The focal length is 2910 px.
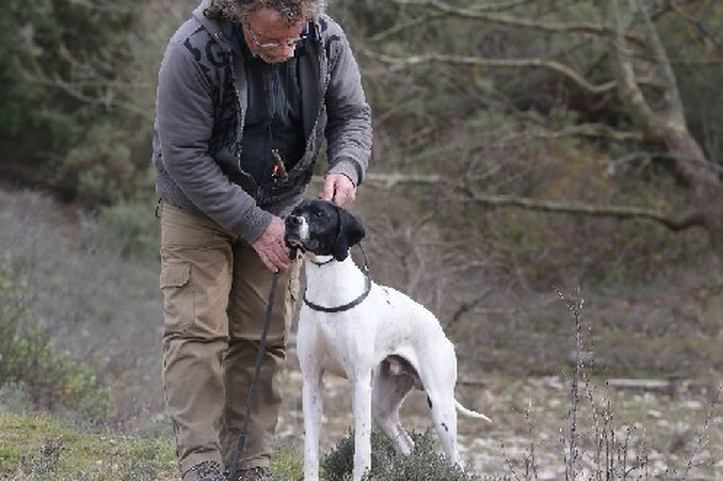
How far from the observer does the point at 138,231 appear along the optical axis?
123 feet

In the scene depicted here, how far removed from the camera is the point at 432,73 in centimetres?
3260

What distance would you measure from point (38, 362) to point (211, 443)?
6.90 m

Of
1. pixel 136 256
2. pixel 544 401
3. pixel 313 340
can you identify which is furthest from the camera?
pixel 136 256

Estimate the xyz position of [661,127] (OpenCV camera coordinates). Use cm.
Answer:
(337, -128, 3275)

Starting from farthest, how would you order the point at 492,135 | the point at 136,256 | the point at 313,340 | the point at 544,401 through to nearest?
the point at 136,256
the point at 492,135
the point at 544,401
the point at 313,340

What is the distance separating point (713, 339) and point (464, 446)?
768cm

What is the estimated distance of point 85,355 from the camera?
21.7m

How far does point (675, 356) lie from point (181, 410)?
1511cm

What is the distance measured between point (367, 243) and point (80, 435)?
11.5 m

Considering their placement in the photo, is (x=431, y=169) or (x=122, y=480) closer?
(x=122, y=480)

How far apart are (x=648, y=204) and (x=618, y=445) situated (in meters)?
20.6

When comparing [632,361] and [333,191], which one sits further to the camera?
[632,361]

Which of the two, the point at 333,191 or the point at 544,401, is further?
the point at 544,401

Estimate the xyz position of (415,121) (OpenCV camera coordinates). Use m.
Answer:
(0.62, -1.38, 33.66)

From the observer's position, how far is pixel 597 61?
3505 cm

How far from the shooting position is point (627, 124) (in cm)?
3634

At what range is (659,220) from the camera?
32.0 meters

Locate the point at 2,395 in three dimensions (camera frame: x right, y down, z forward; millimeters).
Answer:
(-2052, 889, 16593)

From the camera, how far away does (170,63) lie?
1147cm

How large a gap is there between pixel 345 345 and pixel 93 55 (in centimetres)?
3110

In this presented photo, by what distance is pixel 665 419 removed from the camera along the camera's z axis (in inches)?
890

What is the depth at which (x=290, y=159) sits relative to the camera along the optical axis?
1222 centimetres
